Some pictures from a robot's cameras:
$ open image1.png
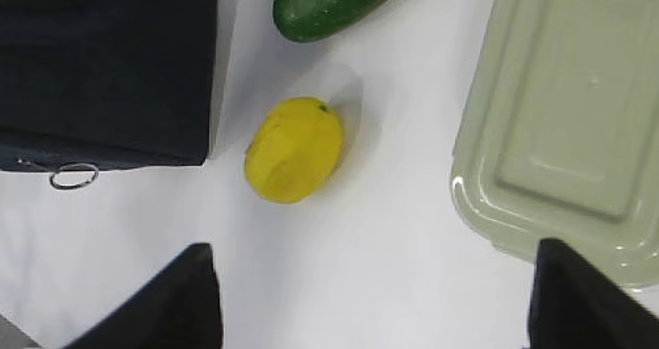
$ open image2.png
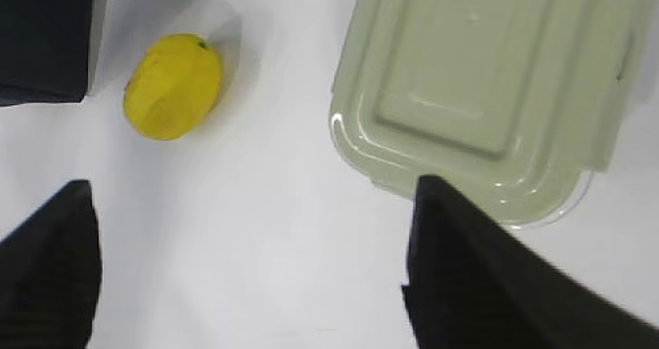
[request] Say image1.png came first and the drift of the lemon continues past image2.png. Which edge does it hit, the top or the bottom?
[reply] the top
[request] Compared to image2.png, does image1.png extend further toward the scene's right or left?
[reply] left
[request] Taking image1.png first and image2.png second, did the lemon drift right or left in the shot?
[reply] left
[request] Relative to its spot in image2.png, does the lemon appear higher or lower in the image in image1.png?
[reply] lower
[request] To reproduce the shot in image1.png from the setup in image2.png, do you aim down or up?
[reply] up
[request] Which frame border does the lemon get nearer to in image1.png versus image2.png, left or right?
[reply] right
